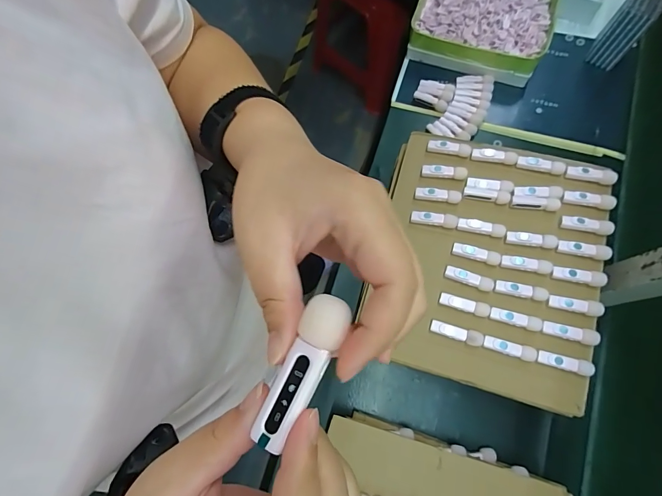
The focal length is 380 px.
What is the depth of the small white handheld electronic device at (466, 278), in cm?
50.5
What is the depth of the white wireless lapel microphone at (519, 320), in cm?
48.4
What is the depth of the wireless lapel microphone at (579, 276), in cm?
48.9
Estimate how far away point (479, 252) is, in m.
0.509
